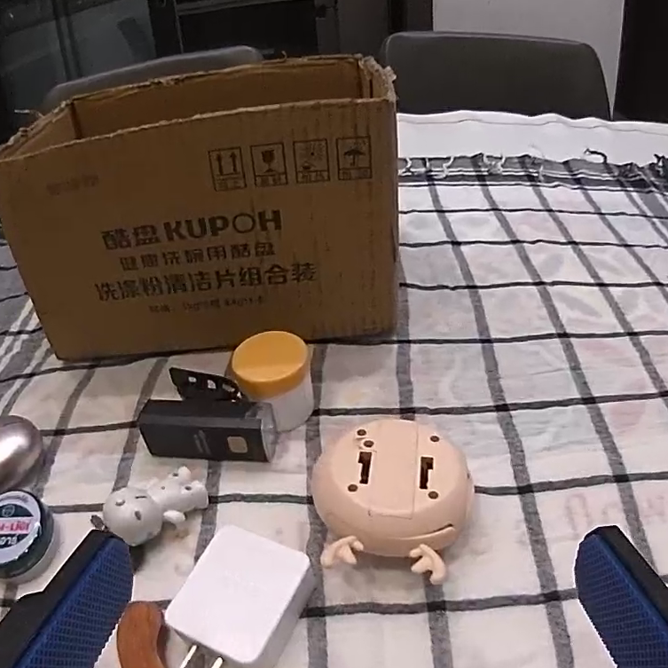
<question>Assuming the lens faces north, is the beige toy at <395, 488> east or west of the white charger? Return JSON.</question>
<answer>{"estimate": "east"}</answer>
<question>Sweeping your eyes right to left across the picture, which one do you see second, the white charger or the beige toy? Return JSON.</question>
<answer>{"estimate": "the white charger"}</answer>
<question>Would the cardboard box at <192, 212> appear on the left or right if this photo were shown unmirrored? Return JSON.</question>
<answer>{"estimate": "left"}</answer>
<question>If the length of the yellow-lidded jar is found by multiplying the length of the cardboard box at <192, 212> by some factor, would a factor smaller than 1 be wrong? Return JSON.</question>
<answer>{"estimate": "no"}</answer>
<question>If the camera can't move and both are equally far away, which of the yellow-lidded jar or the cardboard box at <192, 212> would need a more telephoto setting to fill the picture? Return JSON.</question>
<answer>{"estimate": "the yellow-lidded jar"}</answer>
